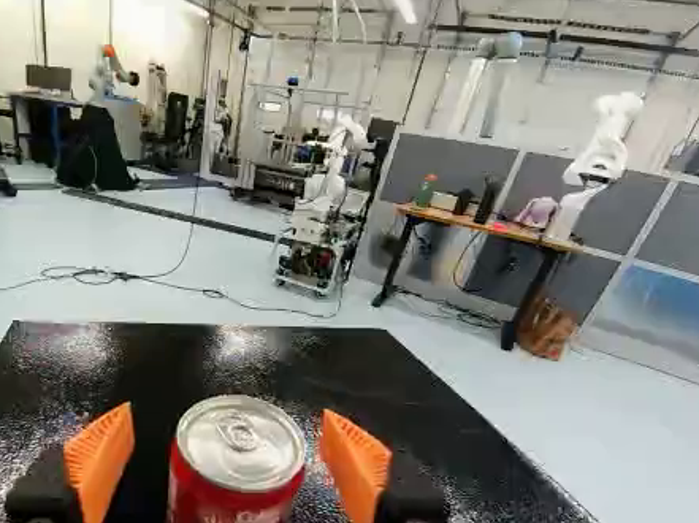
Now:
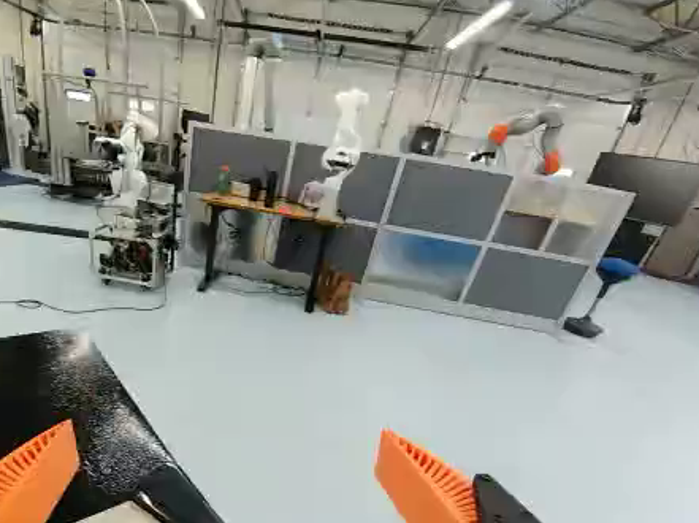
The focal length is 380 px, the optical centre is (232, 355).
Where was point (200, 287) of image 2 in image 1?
[375, 302]
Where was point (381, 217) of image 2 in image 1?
[628, 249]
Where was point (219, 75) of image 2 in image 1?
[419, 81]
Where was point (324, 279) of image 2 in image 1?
[534, 314]
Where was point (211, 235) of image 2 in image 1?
[398, 248]
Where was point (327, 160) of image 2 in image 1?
[577, 173]
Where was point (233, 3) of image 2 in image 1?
[451, 7]
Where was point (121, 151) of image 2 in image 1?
[328, 155]
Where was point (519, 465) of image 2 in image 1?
out of view
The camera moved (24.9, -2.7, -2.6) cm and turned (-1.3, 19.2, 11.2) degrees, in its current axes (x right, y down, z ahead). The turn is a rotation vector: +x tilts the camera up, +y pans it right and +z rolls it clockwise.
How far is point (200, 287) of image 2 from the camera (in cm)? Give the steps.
In image 1: (375, 302)
Lens distortion: small
With the camera's turn undone = (375, 302) rotated by (1.3, -19.2, -11.2) degrees = (230, 283)
Shift in x = 230 − 200 = 30 px
Pixels from centre = 230 − 232 = -2 px
Depth = (focal length × move right − pixels from centre × move ahead) / shift = (380 × 24.9 − (-2) × (-2.6)) / 30 = (9462 − 5.2) / 30 = 9456.8 / 30 = 315.2 cm
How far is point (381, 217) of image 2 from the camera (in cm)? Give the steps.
In image 1: (628, 249)
Lens distortion: too large to triangulate
Depth ≈ 317.3 cm
